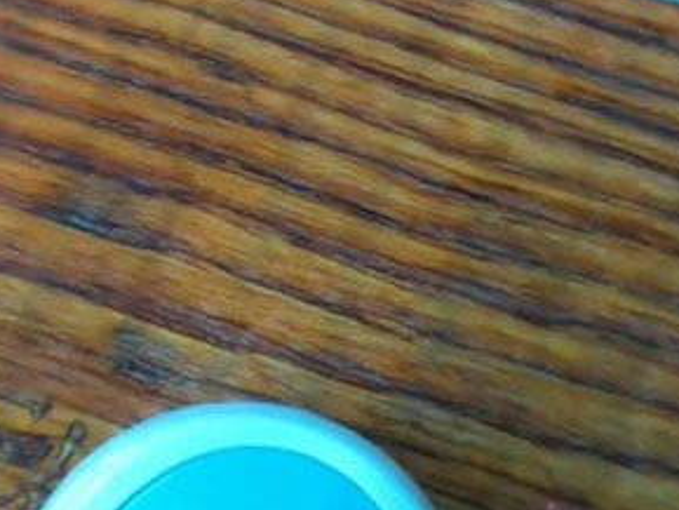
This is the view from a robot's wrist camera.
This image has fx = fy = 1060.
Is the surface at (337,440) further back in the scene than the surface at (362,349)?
no
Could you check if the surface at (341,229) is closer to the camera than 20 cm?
no
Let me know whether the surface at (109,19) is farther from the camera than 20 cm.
yes
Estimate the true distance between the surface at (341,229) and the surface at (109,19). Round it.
Just about 13 cm.
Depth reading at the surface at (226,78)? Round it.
Estimated at 43 cm.
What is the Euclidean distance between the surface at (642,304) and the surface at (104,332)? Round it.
22 cm
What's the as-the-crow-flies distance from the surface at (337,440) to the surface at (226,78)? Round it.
approx 20 cm
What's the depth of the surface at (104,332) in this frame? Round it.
I'd say 43 cm.
